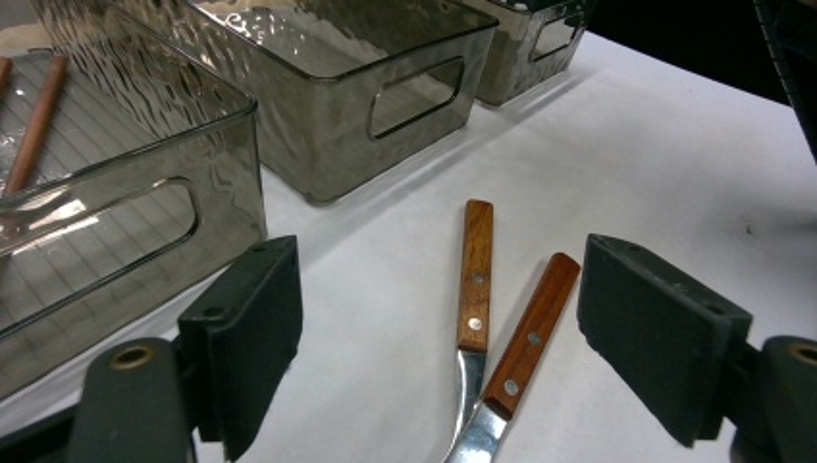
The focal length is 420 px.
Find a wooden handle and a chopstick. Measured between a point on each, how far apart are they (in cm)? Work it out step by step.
Wooden handle: pixel (515, 371), depth ≈ 17.0 cm
Chopstick: pixel (31, 141), depth ≈ 22.3 cm
Gap across the image ≈ 26.8 cm
Depth gap = 22.3 − 17.0 = 5.3 cm
Total distance = √(gap across the image² + depth gap²) = √(26.8² + 5.3²) = 27.3 cm
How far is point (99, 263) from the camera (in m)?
0.185
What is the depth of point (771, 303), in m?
0.236
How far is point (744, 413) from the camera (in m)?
0.063
